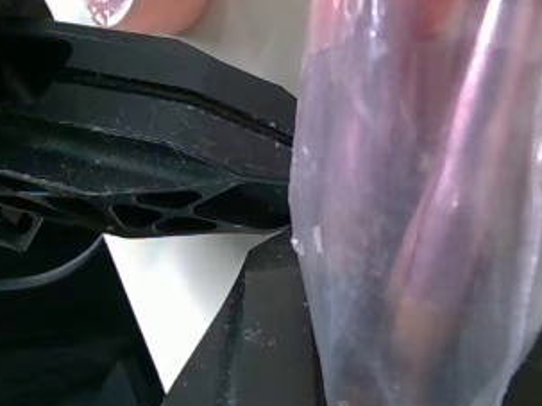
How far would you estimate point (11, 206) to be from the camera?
0.435ft

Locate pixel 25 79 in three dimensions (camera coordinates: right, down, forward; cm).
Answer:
(-4.0, -2.0, 11.7)

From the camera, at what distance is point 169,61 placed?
10.7 centimetres

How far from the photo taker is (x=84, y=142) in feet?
0.352

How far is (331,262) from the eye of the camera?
0.067m

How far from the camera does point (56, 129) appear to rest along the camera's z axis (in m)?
0.108

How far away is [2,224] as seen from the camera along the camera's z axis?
140 mm

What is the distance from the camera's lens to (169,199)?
106mm

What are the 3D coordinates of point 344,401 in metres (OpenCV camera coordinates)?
(0.007, 0.019, 0.068)

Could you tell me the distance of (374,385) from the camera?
0.067 meters

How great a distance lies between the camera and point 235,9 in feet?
0.494
